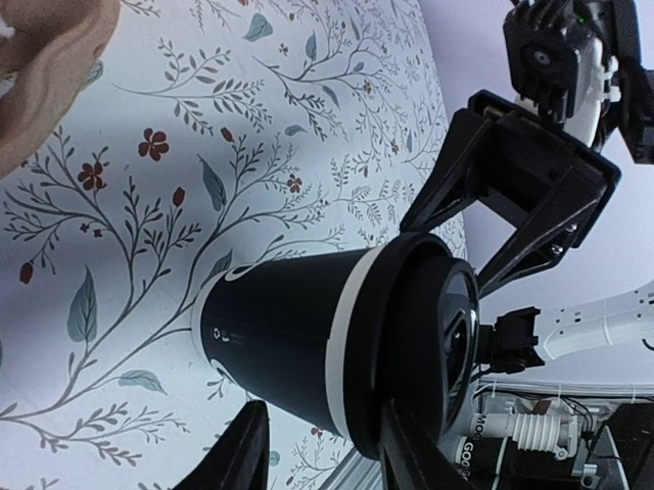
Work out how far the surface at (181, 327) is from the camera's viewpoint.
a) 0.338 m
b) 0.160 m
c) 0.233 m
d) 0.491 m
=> b)
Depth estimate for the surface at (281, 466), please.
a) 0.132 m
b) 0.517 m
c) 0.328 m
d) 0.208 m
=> d)
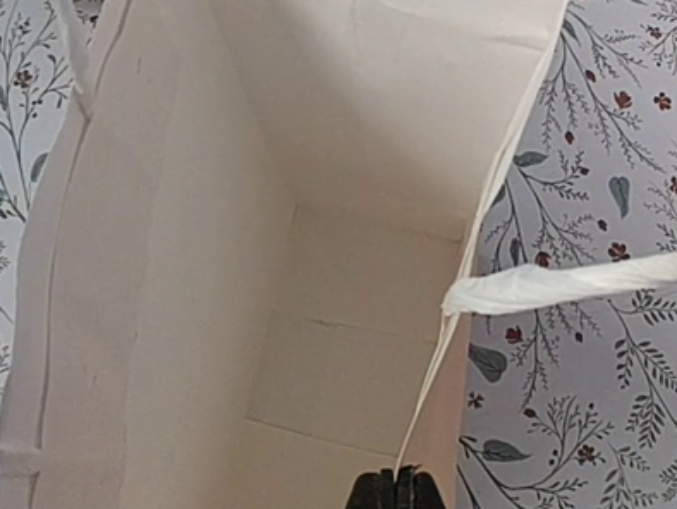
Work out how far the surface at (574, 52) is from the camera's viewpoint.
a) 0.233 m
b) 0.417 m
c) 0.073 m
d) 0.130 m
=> b)
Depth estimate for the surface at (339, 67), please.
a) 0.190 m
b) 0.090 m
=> a)
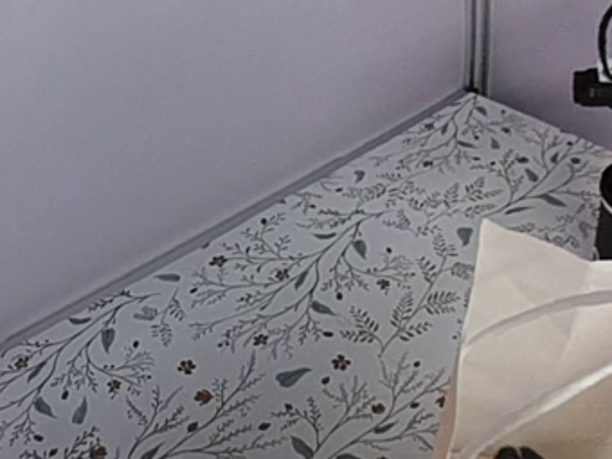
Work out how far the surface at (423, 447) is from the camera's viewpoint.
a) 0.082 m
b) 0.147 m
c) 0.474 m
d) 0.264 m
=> c)
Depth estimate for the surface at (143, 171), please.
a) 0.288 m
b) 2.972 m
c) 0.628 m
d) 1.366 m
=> c)
